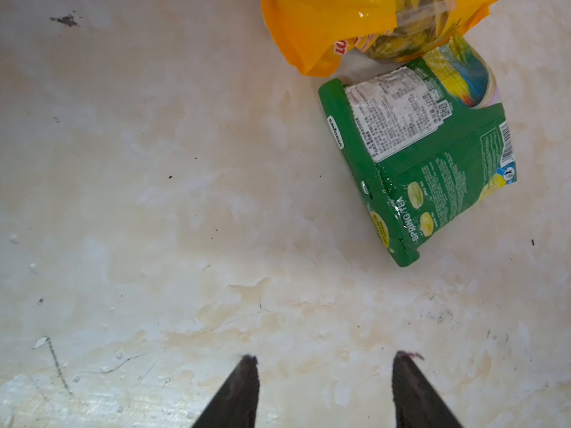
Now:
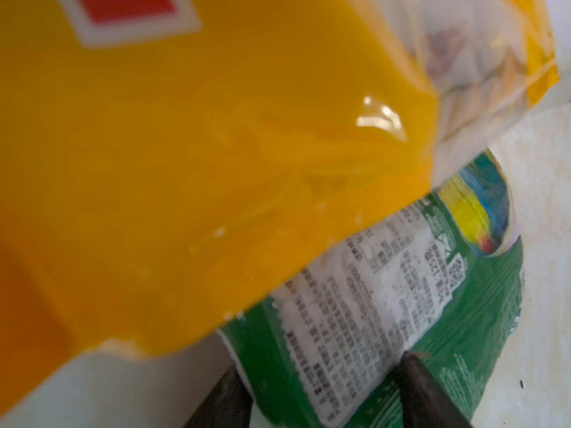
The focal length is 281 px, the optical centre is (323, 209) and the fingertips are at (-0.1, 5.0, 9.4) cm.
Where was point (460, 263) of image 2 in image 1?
[446, 105]
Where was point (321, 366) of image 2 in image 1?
[369, 133]
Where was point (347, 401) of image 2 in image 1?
[381, 150]
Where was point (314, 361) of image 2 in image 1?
[366, 130]
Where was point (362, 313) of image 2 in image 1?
[388, 114]
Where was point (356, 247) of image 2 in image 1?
[386, 90]
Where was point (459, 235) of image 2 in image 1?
[445, 91]
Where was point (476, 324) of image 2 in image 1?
[459, 141]
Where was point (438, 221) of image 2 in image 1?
[431, 83]
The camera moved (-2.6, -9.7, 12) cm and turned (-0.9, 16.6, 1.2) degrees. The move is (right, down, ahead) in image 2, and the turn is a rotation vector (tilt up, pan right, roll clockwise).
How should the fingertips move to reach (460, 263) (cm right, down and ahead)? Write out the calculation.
In image 1: (446, 105)
Lens distortion: small, but non-square pixels can throw off triangulation
Depth ≈ 10.8 cm
Right of the camera = (x - centre x) · depth / focal length = (460 - 323) · 10.8 / 281 = 5.3 cm
Down from the camera = (y - centre y) · depth / focal length = (263 - 209) · 10.8 / 281 = 2.1 cm
From the fingertips = (right, down, depth) - fingertips = (5.3, 2.1, 10.8) - (-0.1, 5.0, 9.4) = (5.4, -2.9, 1.4) cm
Between the fingers? no
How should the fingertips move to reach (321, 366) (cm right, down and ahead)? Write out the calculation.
In image 1: (369, 133)
Lens distortion: small, but non-square pixels can throw off triangulation
Depth ≈ 8.0 cm
Right of the camera ≈ 0.0 cm
Down from the camera ≈ 4.2 cm
From the fingertips = (right, down, depth) - fingertips = (0.0, 4.2, 8.0) - (-0.1, 5.0, 9.4) = (0.1, -0.8, -1.4) cm
Between the fingers? maybe
